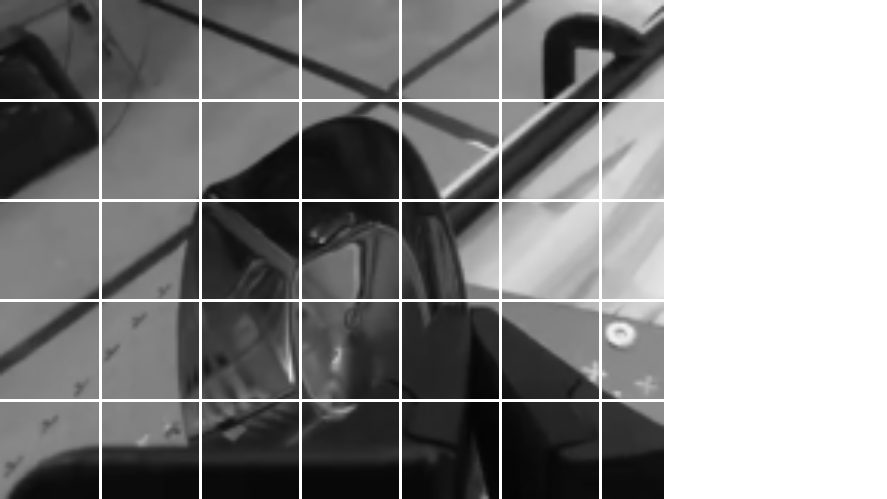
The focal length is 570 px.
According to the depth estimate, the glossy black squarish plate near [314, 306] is 14.9 centimeters from the camera.
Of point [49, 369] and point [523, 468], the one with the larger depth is point [49, 369].
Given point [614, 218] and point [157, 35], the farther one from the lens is point [157, 35].
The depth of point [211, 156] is 237.7 centimeters.
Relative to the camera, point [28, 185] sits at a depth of 265.8 centimeters.
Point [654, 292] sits 32.7 centimeters from the camera.
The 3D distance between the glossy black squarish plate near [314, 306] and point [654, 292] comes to 27.1 centimeters.
